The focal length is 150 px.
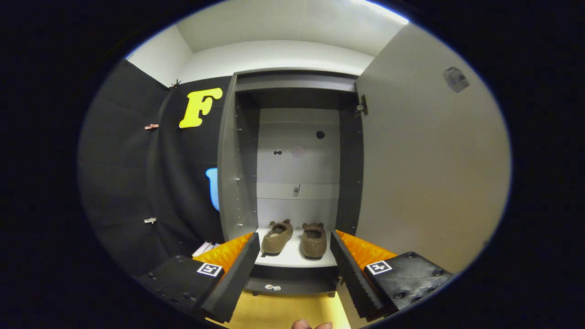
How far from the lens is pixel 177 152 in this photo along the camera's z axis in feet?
2.219

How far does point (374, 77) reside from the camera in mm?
239

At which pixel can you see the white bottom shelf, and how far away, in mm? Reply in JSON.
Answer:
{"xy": [292, 262], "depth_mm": 354}

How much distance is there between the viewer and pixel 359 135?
37.8 centimetres

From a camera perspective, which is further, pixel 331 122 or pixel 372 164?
pixel 331 122

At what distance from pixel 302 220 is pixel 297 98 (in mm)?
554

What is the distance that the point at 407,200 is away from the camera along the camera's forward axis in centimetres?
18.5

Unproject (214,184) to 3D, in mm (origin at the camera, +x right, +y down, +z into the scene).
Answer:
(-427, 83, 700)

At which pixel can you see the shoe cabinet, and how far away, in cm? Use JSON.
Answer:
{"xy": [237, 183], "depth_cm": 40.6}

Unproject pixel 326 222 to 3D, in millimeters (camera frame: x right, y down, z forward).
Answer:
(134, 262, 616)

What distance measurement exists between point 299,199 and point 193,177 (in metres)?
0.594

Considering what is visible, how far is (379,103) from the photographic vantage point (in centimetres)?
25.4

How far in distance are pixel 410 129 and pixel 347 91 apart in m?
0.262

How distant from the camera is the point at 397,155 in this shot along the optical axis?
0.218 m

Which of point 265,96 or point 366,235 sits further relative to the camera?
point 265,96

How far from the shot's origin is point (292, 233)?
0.518 meters

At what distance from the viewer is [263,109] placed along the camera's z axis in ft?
1.976

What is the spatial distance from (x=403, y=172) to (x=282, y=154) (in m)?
0.473

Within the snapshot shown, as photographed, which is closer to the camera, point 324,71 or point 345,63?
point 324,71
